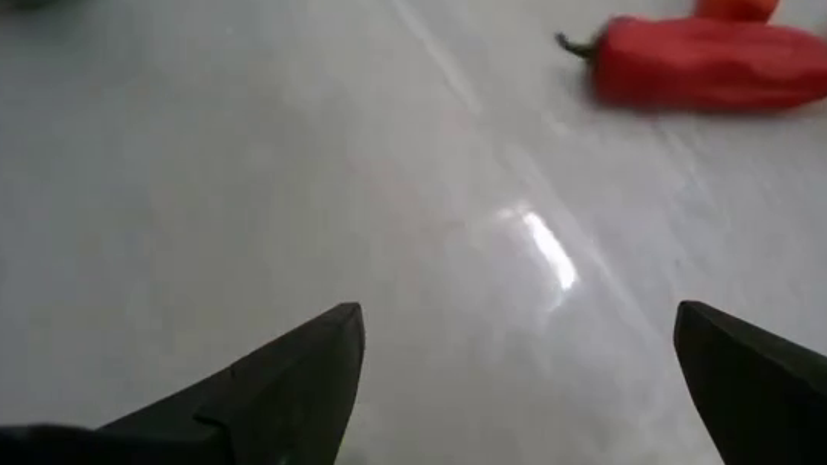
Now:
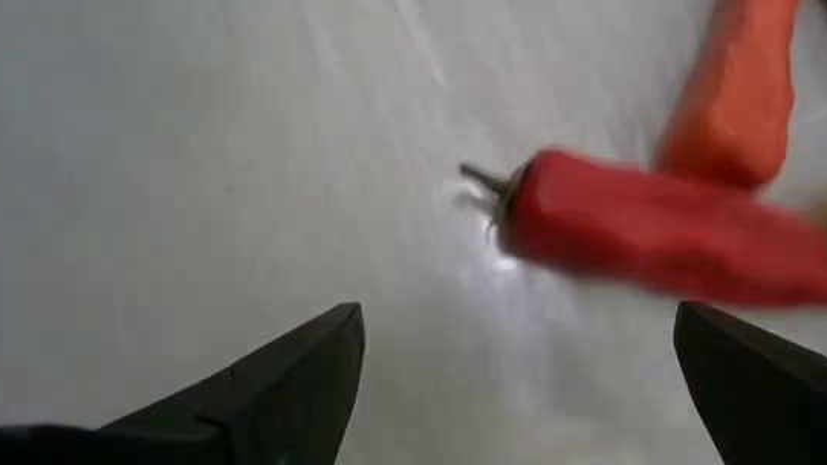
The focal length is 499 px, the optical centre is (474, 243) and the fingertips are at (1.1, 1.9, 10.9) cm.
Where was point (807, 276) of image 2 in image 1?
[810, 61]
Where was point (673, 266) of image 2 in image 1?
[716, 80]
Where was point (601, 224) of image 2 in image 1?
[660, 59]
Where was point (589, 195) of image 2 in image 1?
[648, 42]
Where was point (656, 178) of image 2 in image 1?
[693, 20]
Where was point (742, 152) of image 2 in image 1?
out of view
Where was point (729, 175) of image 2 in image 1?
[743, 13]
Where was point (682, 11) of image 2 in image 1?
out of view
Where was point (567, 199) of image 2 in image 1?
[635, 45]
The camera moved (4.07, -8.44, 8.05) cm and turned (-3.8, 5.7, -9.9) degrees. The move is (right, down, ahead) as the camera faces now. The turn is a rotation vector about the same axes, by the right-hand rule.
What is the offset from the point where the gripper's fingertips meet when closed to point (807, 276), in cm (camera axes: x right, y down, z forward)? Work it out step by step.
In image 1: (810, 61)
Lens distortion: small
With the camera's turn undone = (810, 61) rotated by (3.8, -5.7, 9.9) degrees = (776, 90)
Shift in y = 90 - 276 = -186 px
Pixels from centre = 90 - 243 = -153 px
Depth = (focal length × move down - pixels from centre × move ahead) / shift = (499 × (-8.44) - (-153) × 8.05) / (-186) = (-4211.56 - (-1231.65)) / (-186) = -2979.91 / (-186) = 16.0 cm
Right of the camera = (x - centre x) × depth / focal length = (807 - 474) × 16.0 / 499 = 10.7 cm
Down from the camera = (y - centre y) × depth / focal length = (276 - 243) × 16.0 / 499 = 1.1 cm
Offset = (right, down, depth) - fingertips = (10.7, 1.1, 16.0) - (1.1, 1.9, 10.9) = (9.6, -0.8, 5.1) cm
Between the fingers? no
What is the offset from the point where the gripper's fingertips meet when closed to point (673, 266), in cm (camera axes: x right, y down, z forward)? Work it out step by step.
In image 1: (716, 80)
Lens distortion: small
With the camera's turn undone = (716, 80) rotated by (3.8, -5.7, 9.9) degrees = (688, 90)
Shift in y = 90 - 266 = -176 px
Pixels from centre = 90 - 243 = -153 px
Depth = (focal length × move down - pixels from centre × move ahead) / shift = (499 × (-8.44) - (-153) × 8.05) / (-176) = (-4211.56 - (-1231.65)) / (-176) = -2979.91 / (-176) = 16.9 cm
Right of the camera = (x - centre x) × depth / focal length = (673 - 474) × 16.9 / 499 = 6.7 cm
Down from the camera = (y - centre y) × depth / focal length = (266 - 243) × 16.9 / 499 = 0.8 cm
Offset = (right, down, depth) - fingertips = (6.7, 0.8, 16.9) - (1.1, 1.9, 10.9) = (5.6, -1.1, 6.0) cm
Between the fingers? no
